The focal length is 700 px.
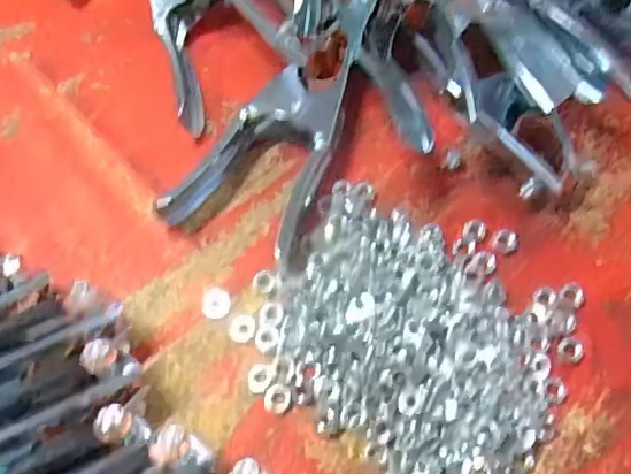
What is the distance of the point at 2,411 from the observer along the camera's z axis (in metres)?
0.32

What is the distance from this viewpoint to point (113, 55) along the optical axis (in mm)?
449

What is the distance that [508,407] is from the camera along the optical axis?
12.96 inches

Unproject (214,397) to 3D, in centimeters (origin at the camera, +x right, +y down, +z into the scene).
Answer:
(-5.1, 8.1, 35.6)

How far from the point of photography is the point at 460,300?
1.159ft

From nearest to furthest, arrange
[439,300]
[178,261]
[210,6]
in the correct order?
1. [439,300]
2. [178,261]
3. [210,6]

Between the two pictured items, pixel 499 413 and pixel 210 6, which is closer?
pixel 499 413

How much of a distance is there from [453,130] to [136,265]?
0.20 metres

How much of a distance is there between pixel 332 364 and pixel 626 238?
177 millimetres

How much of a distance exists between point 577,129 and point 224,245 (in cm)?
21.7

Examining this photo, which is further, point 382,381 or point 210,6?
point 210,6

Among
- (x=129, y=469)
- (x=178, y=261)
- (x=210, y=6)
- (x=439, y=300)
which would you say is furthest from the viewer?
(x=210, y=6)

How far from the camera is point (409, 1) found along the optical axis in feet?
1.32

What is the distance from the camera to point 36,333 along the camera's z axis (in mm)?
336

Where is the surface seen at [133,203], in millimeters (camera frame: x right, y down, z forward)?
(-104, -19, 406)

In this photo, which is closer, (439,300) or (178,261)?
(439,300)

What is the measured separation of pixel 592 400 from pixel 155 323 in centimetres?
22.7

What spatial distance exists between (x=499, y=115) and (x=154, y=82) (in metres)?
0.21

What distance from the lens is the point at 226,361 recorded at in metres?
0.36

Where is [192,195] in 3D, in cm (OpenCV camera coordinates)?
(-6.8, -2.3, 39.1)

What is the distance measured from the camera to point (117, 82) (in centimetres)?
44.0

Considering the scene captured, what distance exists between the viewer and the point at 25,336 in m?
0.34

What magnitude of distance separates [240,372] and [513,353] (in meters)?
0.14
